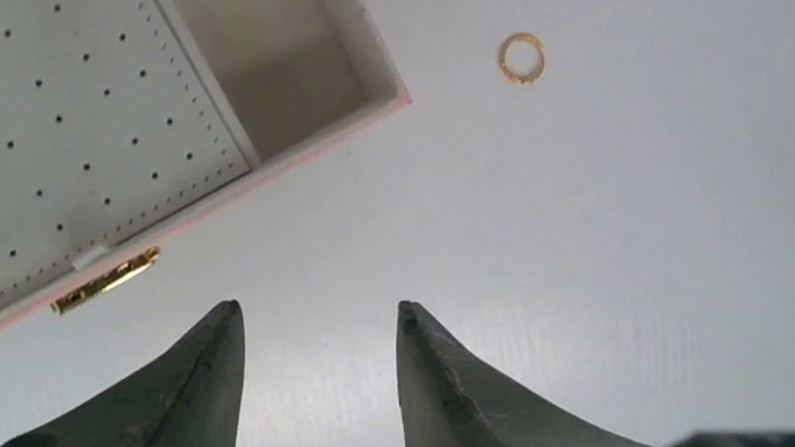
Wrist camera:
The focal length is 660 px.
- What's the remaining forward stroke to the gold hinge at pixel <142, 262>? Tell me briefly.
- Still 50 mm.
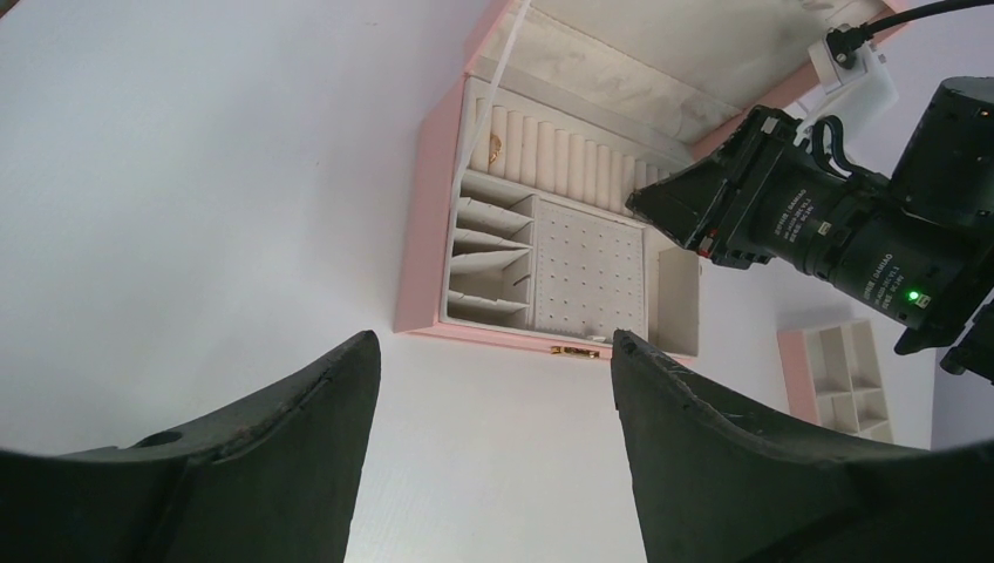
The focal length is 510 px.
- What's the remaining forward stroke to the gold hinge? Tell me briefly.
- Still 107 mm.
